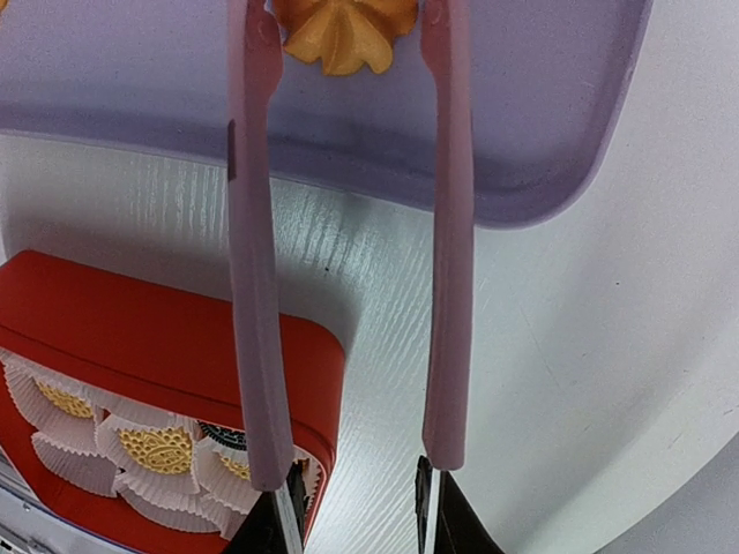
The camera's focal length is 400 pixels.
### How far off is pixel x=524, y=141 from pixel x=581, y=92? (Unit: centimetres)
About 3 centimetres.

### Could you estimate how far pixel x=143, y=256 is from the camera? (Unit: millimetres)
Close to 149 millimetres.

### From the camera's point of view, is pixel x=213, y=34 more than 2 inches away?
yep

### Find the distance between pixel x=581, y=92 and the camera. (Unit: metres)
Close to 0.11 metres.

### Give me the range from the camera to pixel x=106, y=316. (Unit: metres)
Approximately 0.13 metres.

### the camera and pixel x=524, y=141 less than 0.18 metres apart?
yep

